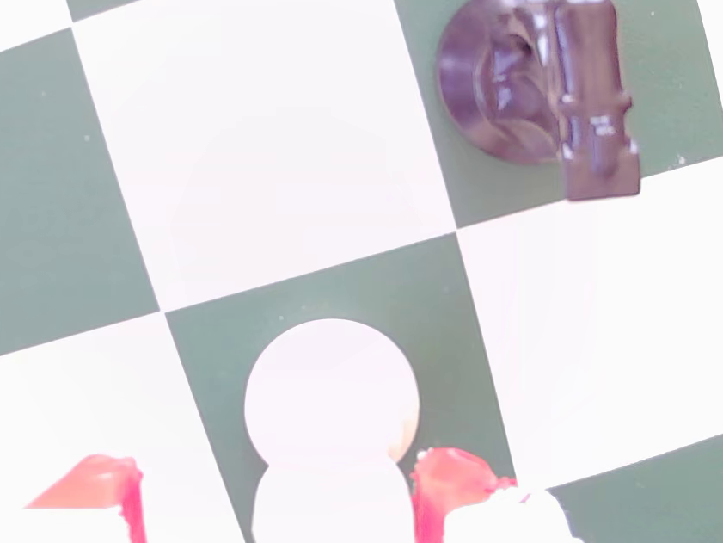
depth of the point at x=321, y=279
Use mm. 128 mm
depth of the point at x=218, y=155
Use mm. 124 mm
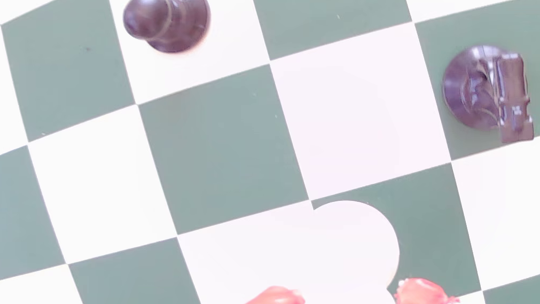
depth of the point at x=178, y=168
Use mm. 171 mm
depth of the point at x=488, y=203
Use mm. 161 mm
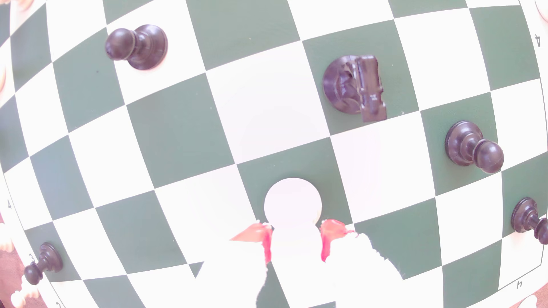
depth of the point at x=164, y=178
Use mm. 136 mm
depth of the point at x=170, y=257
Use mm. 145 mm
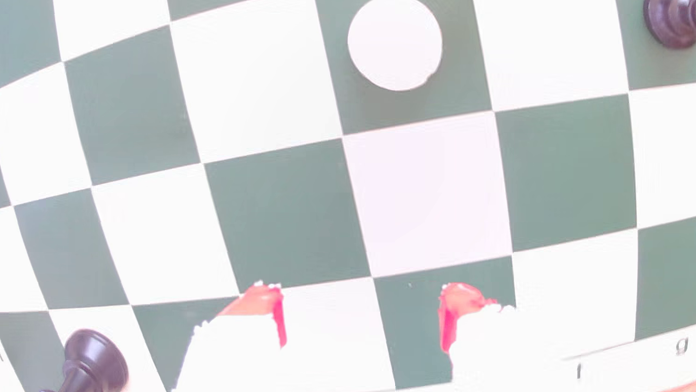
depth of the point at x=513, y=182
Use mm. 137 mm
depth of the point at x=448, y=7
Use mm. 126 mm
